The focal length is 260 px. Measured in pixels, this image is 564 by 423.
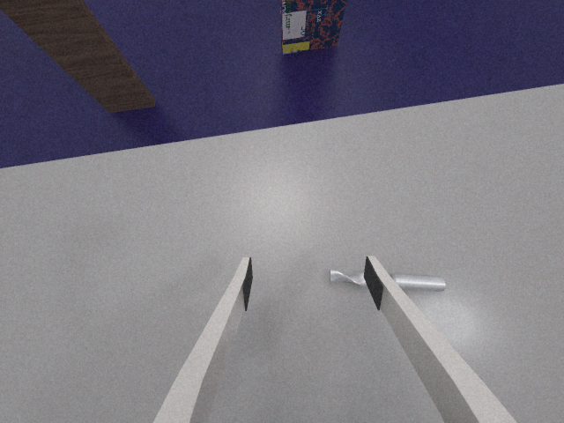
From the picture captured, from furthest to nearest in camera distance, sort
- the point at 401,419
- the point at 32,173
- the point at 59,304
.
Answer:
the point at 32,173 > the point at 59,304 > the point at 401,419

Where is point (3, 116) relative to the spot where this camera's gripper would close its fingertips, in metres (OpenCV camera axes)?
(-1.463, -0.524, 1.177)

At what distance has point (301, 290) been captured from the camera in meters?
0.19

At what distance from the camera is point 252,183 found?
21.0 cm

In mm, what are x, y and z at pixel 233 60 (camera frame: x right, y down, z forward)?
(-268, -827, 1397)

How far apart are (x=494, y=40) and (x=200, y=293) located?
78.55 inches

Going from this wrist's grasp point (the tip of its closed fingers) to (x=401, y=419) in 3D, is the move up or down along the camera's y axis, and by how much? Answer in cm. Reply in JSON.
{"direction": "down", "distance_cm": 10.2}

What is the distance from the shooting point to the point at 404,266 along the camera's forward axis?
19.0 centimetres

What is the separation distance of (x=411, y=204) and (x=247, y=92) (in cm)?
132.8

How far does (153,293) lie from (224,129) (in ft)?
3.96

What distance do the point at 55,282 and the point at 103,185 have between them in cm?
8.0

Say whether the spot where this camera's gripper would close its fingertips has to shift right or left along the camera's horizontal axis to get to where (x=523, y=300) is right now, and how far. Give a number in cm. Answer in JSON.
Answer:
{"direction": "right", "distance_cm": 15.8}

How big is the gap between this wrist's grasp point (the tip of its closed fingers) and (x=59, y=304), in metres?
0.19

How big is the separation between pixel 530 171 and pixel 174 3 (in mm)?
1959

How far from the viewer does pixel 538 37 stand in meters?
1.40

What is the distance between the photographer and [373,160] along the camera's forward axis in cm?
21.3

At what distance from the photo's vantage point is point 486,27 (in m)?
1.43

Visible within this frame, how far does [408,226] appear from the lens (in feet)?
0.65

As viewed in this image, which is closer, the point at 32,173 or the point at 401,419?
the point at 401,419

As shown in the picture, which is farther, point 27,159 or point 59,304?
point 27,159

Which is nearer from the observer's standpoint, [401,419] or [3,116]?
[401,419]

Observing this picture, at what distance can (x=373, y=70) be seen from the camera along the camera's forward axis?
4.474ft

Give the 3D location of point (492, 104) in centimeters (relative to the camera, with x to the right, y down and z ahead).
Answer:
(18.6, -9.5, 22.6)

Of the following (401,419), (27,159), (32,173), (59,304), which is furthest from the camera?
(27,159)

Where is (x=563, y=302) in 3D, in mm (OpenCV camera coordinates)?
(201, 65, 182)

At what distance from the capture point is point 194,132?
1283mm

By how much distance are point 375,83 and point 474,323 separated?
1.43 meters
